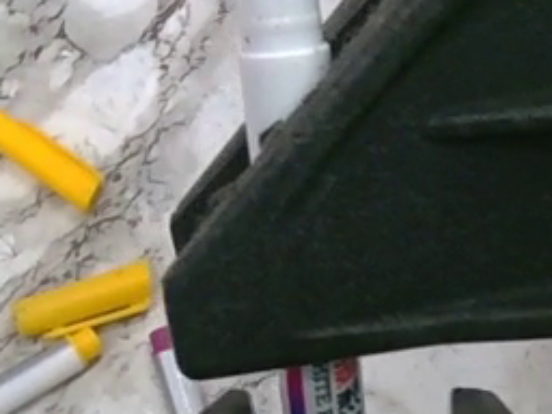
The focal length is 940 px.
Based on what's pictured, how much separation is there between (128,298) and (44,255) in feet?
0.102

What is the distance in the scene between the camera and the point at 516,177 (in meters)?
0.099

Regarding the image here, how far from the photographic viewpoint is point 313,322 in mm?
104

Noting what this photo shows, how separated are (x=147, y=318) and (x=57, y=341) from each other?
2.8cm

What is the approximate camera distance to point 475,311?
0.102 m

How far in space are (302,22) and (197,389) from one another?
0.192 m

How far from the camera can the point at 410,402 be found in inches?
11.56

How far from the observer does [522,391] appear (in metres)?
0.300

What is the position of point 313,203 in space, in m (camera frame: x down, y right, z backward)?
(0.000, 0.004, -0.100)

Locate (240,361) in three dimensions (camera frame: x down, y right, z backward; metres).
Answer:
(0.017, -0.004, -0.105)

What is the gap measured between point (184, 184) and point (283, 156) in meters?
0.219

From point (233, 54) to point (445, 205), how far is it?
246 mm

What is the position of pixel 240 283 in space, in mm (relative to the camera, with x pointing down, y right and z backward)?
(8, -4, -103)

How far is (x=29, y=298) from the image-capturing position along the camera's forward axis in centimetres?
28.2

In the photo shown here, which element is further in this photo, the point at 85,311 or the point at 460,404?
the point at 85,311

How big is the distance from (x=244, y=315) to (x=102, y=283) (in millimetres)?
188

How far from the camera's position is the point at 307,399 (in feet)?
0.379

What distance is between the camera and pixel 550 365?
30.6cm

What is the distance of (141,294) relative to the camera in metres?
0.287
